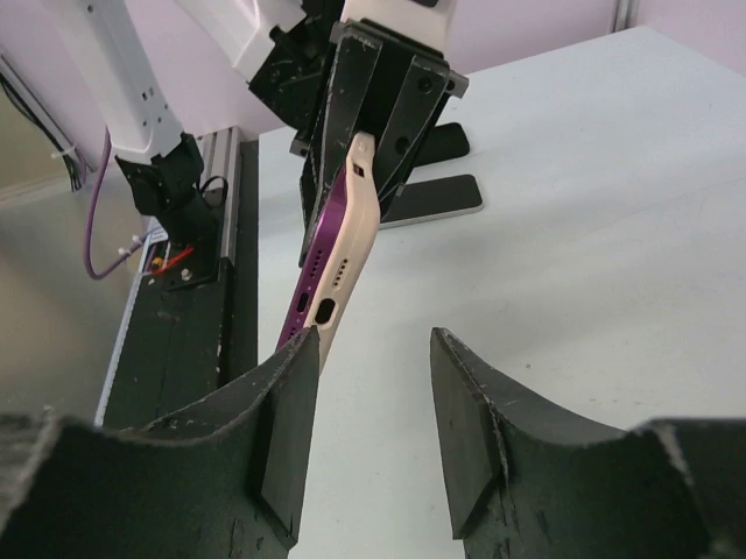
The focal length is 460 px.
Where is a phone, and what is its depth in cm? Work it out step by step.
Location: (347, 226)
Opposite edges: (312, 238), (367, 260)
Span in pixels = sqrt((367 - 312)^2 + (260 - 238)^2) = 59 px
Physical span: about 1.9 cm
Distance from the camera = focal length * physical span / span in pixels = 460 * 1.9 / 59 = 14.8 cm
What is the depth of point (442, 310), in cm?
45.9
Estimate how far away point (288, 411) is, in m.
0.099
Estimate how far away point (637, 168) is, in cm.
54.4
